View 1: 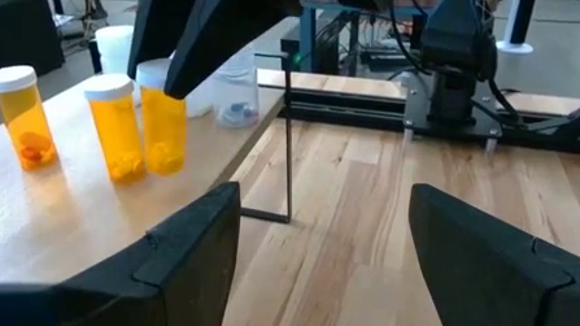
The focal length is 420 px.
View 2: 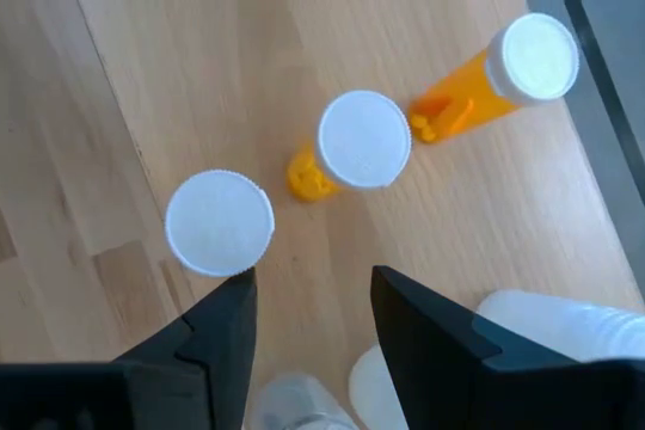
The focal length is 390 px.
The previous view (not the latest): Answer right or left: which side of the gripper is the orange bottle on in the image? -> left
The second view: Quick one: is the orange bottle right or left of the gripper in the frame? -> right
